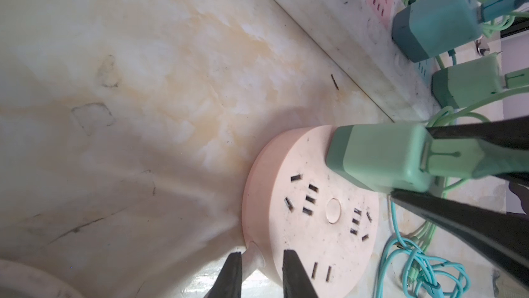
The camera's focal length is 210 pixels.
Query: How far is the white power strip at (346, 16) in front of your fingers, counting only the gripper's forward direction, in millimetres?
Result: Still 103 millimeters.
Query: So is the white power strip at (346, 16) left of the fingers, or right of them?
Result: Right, no doubt.
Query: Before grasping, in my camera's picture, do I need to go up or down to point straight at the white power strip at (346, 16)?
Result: Up, in its own frame.
